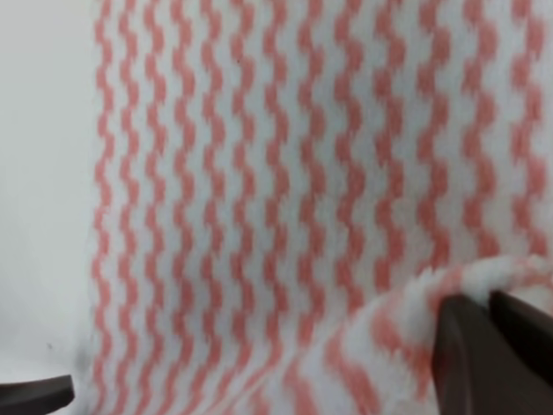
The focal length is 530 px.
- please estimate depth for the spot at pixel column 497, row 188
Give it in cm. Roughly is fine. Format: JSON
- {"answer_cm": 17}
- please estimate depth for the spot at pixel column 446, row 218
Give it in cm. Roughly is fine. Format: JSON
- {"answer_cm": 17}
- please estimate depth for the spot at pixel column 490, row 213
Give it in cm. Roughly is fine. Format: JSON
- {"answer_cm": 17}
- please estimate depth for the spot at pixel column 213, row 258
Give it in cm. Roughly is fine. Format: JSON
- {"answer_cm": 21}
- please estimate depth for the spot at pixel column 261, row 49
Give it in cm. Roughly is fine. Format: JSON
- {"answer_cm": 21}
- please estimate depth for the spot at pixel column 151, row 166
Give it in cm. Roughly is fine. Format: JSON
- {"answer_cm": 23}
